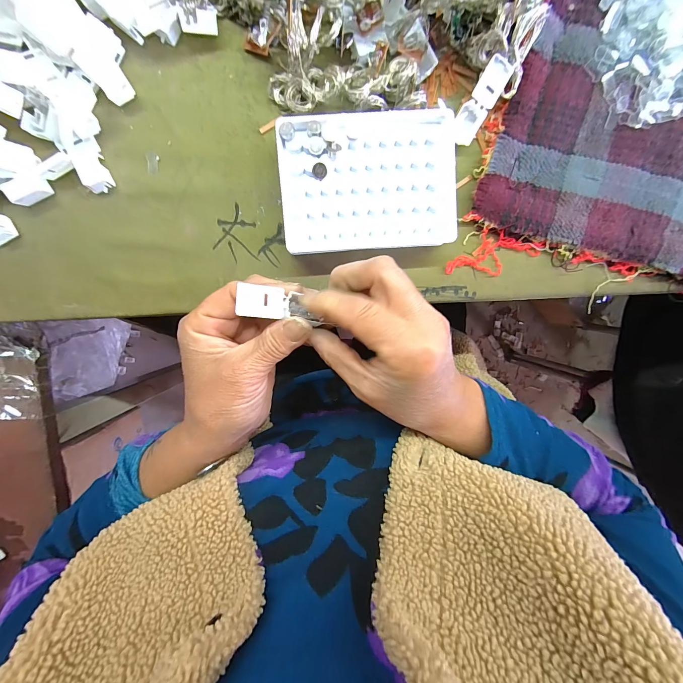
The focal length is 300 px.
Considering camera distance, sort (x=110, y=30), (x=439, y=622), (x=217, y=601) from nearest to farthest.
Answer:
(x=439, y=622)
(x=217, y=601)
(x=110, y=30)

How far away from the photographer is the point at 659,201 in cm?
24.4

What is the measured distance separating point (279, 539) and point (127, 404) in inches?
17.58

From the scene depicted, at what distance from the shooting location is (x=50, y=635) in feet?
0.49

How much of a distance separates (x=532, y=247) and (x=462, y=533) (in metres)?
0.23

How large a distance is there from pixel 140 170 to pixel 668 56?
1.358ft

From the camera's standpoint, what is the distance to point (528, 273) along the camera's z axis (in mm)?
263

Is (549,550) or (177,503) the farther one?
(177,503)

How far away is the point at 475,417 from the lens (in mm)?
211

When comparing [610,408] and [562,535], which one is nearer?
[562,535]

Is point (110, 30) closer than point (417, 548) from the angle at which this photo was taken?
No

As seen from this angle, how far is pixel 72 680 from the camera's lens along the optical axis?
0.15 meters

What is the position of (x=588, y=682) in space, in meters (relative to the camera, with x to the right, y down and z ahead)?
(0.100, 0.138, 0.122)

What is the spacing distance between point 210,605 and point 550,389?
1229mm

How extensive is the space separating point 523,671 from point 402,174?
0.950ft

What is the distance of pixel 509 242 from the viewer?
256mm

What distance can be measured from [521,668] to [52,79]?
44.8cm

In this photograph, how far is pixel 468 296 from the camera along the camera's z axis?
0.867 feet

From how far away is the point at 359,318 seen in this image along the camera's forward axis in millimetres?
159

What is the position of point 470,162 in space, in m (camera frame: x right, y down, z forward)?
(0.109, -0.151, 0.255)

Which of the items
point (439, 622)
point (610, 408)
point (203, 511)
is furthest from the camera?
point (610, 408)

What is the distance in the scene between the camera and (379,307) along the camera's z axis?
16.3cm

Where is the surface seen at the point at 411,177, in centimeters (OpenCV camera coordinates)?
(5.3, -12.5, 22.9)
